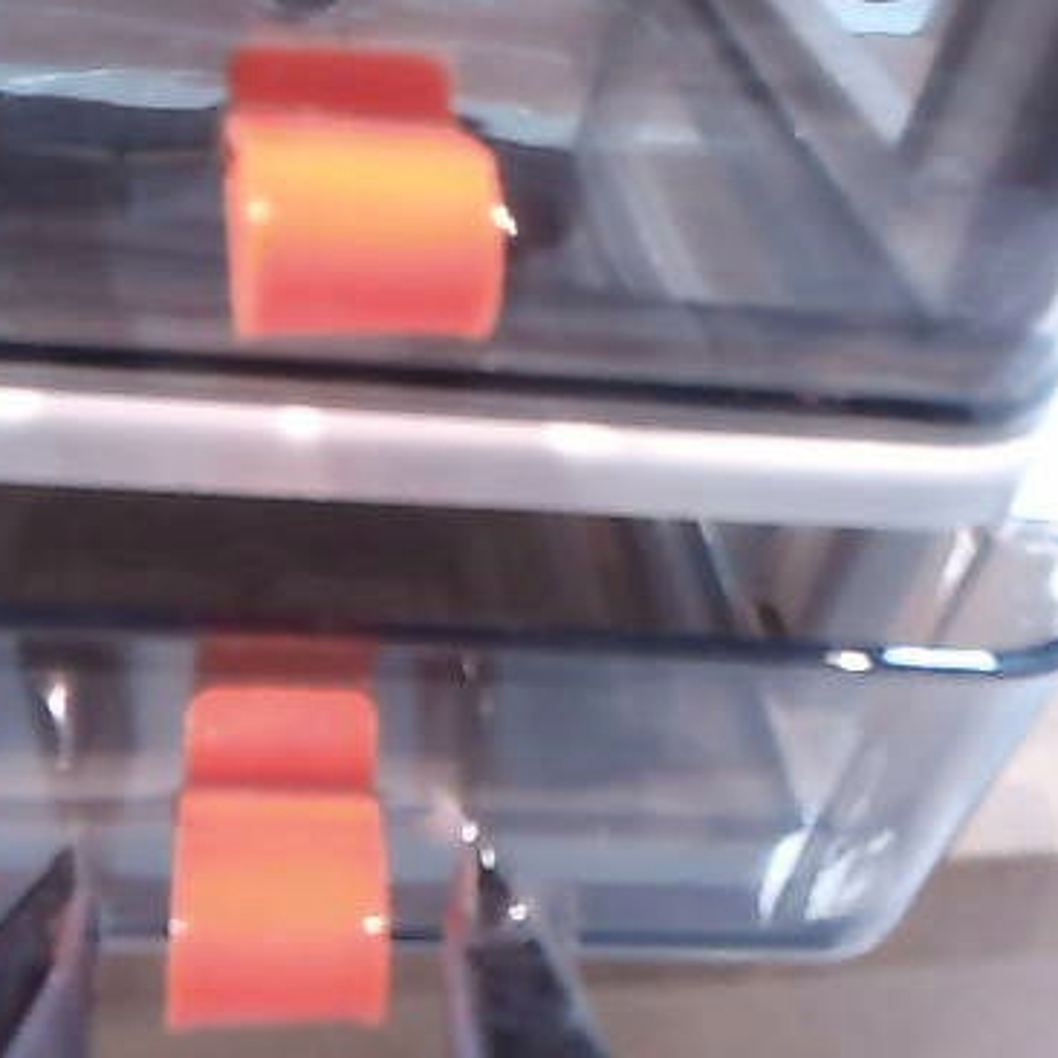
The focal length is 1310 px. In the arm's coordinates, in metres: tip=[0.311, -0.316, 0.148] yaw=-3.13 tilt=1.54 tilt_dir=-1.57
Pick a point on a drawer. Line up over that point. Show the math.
Drawer: pixel (278, 784)
Where the gripper would land: (263, 976)
Offset right in the picture ≈ 0.000 m
Offset up in the picture ≈ 0.017 m
Picture right, in the arm's axes = (cos(yaw), sin(yaw)) = (cos(-3.13), sin(-3.13)) = (-1.000, -0.012)
Picture up, in the arm's axes = (-sin(yaw), cos(yaw)) = (0.012, -1.000)
Move = offset right × picture right + offset up × picture up = 0.000 × (-1.000, -0.012) + 0.017 × (0.012, -1.000) = (0.000, -0.017) m
Target = tip + move = (0.311, -0.316) + (0.000, -0.017) = (0.311, -0.333) m
Distance to move = √(0.000² + (-0.017)²) = 0.017 m
Lined up already (within 0.02 m)? 0.017 < 0.02, so yes
